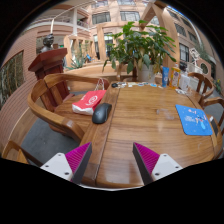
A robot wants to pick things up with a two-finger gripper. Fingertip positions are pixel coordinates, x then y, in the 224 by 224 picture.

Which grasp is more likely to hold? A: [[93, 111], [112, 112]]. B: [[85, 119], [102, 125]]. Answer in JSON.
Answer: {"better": "A", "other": "slips"}

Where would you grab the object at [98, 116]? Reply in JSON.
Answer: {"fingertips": [[91, 116], [110, 116]]}

